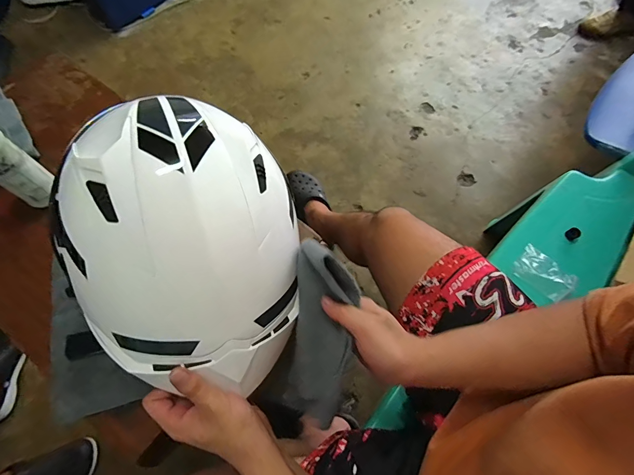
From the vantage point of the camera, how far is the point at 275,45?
1442 millimetres

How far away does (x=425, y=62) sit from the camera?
1405 mm

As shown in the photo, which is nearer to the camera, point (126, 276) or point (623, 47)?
point (126, 276)

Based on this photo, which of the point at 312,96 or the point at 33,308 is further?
the point at 312,96

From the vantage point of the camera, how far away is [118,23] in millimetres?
1445

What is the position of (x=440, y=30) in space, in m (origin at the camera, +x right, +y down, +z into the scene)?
(0.504, -0.849, 1.462)

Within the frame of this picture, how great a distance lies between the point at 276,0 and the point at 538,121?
3.823 feet

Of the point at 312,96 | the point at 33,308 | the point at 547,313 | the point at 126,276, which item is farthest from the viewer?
the point at 312,96

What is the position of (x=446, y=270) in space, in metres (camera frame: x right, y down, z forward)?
(0.197, 0.051, 0.543)

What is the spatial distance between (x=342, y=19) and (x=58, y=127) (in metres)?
1.263

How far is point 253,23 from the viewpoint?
1477mm

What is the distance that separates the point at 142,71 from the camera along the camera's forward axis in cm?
135.1

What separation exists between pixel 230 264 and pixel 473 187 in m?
1.076

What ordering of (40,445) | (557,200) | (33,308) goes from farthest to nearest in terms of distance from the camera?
(40,445) → (557,200) → (33,308)

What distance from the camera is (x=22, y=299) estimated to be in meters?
0.543

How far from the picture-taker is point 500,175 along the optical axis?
121.3 cm

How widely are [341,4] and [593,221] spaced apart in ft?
4.453

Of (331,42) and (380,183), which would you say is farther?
(331,42)

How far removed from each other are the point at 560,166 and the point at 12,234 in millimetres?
1480

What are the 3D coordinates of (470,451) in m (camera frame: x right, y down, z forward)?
(0.155, 0.217, 0.362)

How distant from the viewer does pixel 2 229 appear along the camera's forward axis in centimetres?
58.5

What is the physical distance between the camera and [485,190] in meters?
1.195

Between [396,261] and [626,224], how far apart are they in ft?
1.554
